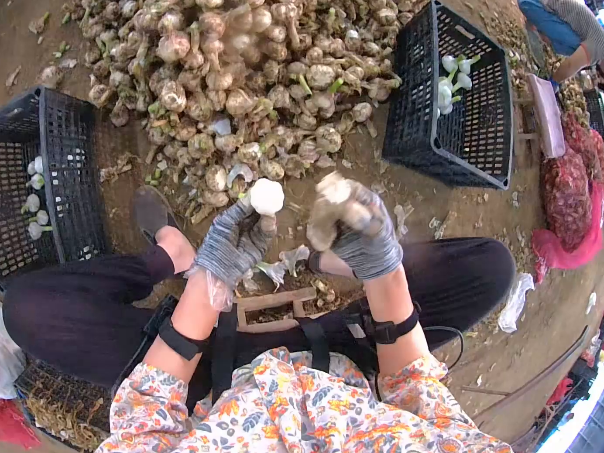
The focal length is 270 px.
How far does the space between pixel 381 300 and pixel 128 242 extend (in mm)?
607

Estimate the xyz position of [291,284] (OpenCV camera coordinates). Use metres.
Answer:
(-0.025, 0.148, 0.684)

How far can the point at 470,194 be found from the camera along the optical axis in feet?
2.568

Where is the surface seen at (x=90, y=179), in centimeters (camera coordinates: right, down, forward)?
(-53.6, -12.1, 52.3)

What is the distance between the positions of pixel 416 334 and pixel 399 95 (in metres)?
0.602

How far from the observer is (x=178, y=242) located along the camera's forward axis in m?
0.542

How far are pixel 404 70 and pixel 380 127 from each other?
189 mm

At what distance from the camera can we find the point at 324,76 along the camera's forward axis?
1.655 ft

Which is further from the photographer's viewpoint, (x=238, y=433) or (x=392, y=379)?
(x=392, y=379)

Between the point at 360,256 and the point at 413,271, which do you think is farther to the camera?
the point at 413,271

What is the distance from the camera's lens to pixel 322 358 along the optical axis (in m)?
0.369

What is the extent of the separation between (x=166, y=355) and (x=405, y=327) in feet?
1.034

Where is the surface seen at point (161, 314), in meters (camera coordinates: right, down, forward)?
(-0.185, 0.121, 0.311)

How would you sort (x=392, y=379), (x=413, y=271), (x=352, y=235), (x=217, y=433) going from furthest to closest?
(x=413, y=271) → (x=392, y=379) → (x=352, y=235) → (x=217, y=433)

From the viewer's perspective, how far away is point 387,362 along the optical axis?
0.340 metres

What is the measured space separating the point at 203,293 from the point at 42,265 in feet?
2.212

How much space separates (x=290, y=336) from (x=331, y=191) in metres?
0.431

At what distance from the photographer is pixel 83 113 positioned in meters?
0.468

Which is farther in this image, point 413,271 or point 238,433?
point 413,271

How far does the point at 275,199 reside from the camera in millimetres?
331

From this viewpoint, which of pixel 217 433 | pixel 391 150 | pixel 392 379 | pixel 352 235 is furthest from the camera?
pixel 391 150

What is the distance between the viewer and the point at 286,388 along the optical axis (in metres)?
0.264

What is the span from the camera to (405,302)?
0.326 m
